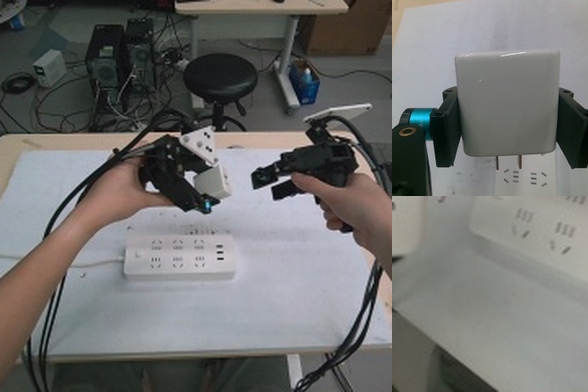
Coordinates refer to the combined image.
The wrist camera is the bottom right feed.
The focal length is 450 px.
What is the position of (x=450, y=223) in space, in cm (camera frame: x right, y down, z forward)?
(-4.3, -7.5, 46.7)

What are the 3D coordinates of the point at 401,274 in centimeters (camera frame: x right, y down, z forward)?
(-10.7, -2.4, 52.7)

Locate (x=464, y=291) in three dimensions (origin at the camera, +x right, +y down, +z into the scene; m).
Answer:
(-0.026, -0.004, 0.451)

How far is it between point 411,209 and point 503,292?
25.9 centimetres

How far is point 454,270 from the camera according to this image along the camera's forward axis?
463mm

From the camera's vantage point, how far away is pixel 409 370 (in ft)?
5.75

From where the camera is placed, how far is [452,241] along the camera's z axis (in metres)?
0.47

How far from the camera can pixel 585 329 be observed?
357 millimetres

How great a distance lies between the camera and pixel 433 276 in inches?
19.09

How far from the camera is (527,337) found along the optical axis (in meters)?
0.39

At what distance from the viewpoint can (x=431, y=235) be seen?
1.602ft

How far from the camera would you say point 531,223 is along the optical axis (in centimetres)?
35.8

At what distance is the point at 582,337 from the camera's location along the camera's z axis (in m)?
0.36

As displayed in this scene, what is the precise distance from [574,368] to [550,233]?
10.9cm
